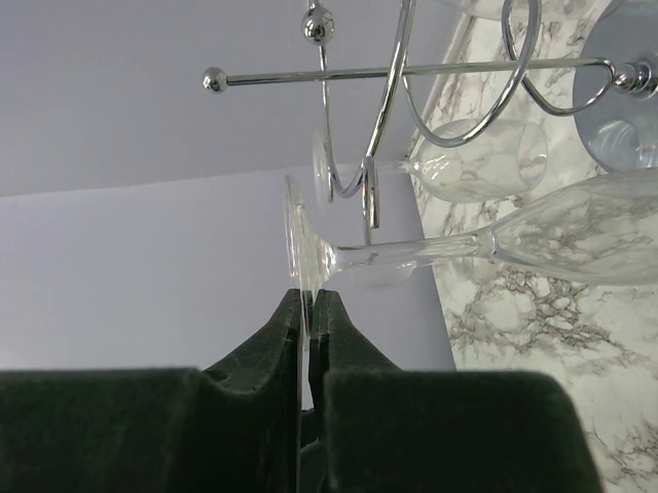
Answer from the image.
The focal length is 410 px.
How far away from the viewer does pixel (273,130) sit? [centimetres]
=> Somewhere near 73.3 cm.
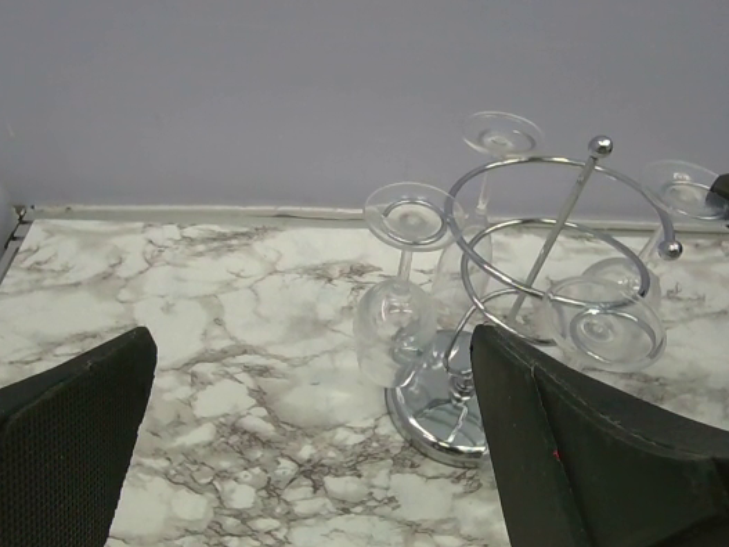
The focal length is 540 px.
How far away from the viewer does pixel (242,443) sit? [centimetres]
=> Somewhere near 49.4 cm.
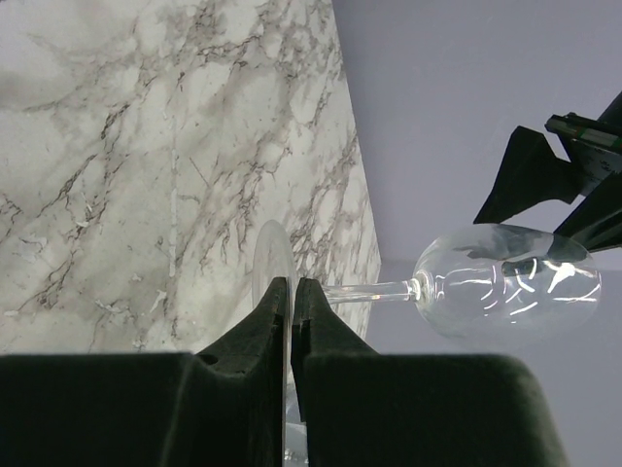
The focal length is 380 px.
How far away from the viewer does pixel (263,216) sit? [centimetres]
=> Somewhere near 39.0 cm.
